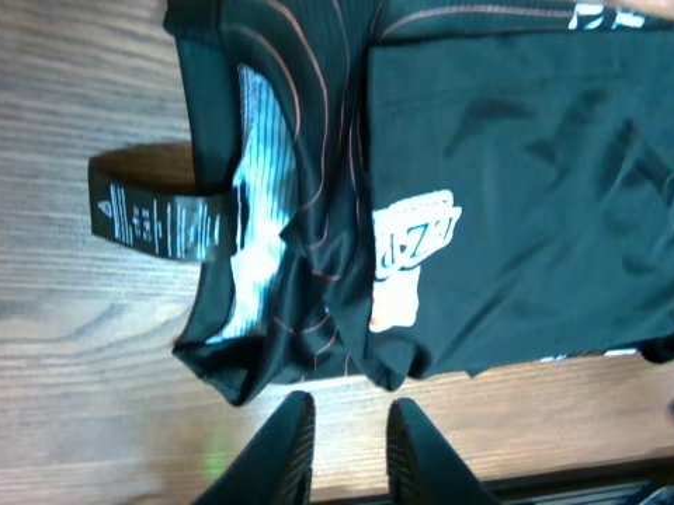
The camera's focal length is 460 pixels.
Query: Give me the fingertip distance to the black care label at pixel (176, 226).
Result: Approximately 3.6 in
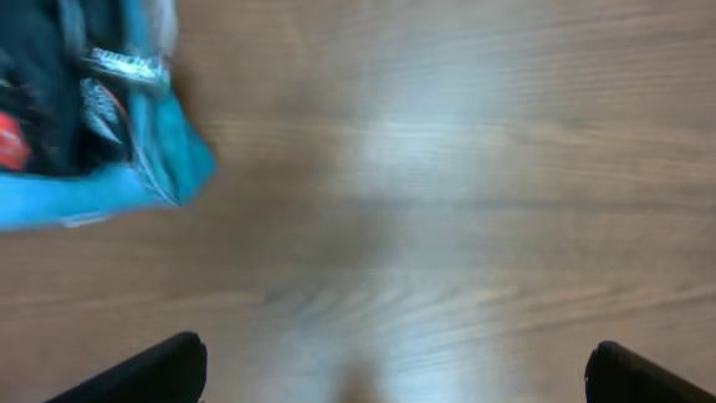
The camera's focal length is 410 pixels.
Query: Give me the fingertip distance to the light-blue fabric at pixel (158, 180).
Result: Approximately 10.9 in
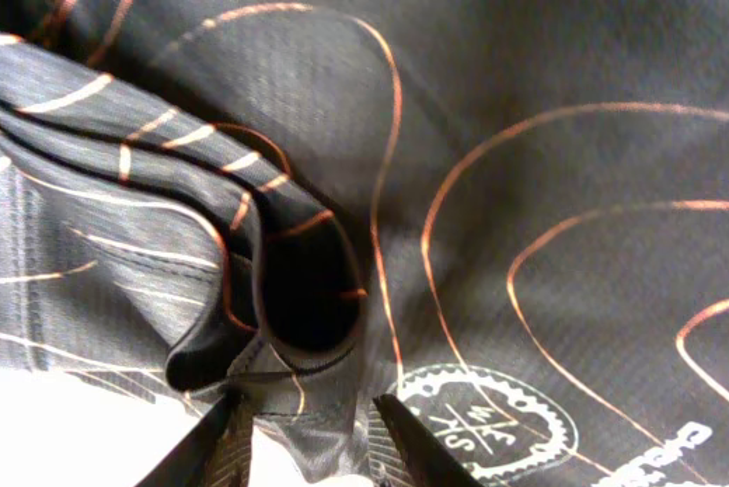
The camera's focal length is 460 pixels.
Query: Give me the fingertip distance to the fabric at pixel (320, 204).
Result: Approximately 1.8 in
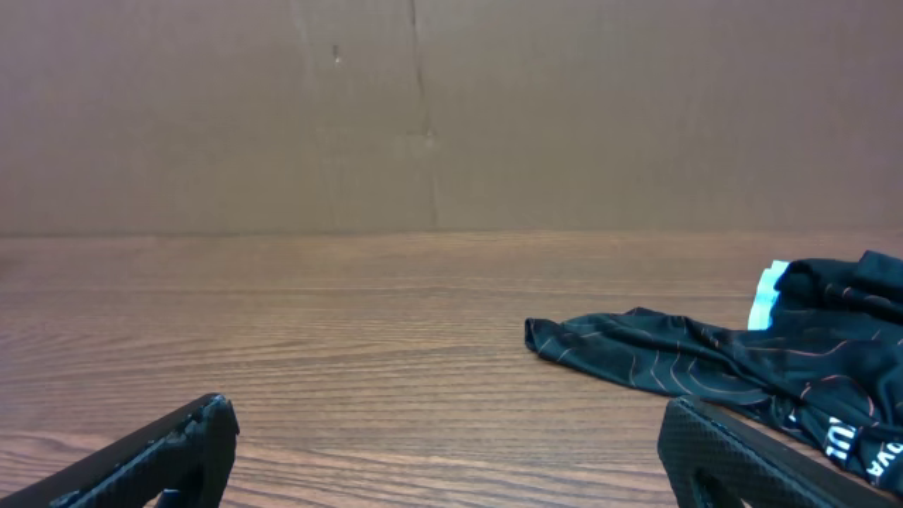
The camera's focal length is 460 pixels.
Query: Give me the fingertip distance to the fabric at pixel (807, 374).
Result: Approximately 13.1 in
